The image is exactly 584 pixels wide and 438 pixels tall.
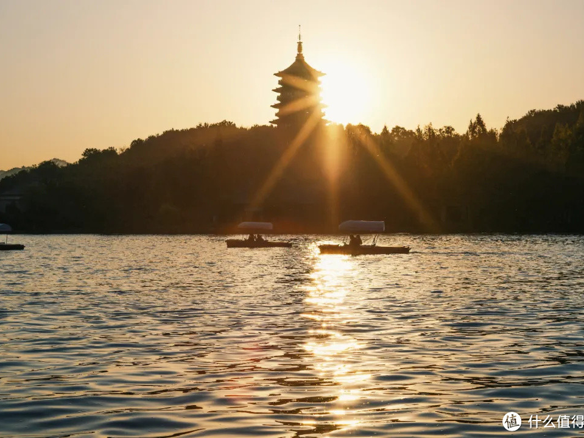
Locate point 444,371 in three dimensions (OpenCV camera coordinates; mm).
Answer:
(2578, 2580, 13613)

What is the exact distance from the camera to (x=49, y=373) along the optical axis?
1355 centimetres

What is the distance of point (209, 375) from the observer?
13383 millimetres

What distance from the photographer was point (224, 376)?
13294mm

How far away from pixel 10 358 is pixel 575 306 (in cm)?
1674

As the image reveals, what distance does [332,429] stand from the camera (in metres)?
9.81

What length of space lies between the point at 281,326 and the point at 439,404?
9351 mm

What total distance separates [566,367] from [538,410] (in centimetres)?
349

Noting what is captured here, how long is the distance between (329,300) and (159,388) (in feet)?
51.0

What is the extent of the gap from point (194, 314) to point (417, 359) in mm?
9449

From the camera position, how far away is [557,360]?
584 inches

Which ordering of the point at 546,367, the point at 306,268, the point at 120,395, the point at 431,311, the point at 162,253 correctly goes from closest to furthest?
1. the point at 120,395
2. the point at 546,367
3. the point at 431,311
4. the point at 306,268
5. the point at 162,253

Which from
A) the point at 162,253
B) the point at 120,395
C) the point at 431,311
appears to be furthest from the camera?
the point at 162,253

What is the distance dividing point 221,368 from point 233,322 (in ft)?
21.9

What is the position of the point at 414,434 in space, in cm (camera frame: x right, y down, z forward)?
(146, 258, 960)

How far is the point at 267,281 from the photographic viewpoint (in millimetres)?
36361

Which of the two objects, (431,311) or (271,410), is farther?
(431,311)

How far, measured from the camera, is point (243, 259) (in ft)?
178

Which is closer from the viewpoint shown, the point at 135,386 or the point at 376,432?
the point at 376,432

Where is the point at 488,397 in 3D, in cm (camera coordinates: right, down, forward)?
(283, 257, 1158)

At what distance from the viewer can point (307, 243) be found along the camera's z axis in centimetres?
7592

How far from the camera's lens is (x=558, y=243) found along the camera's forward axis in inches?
2818

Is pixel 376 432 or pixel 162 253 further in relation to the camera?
pixel 162 253
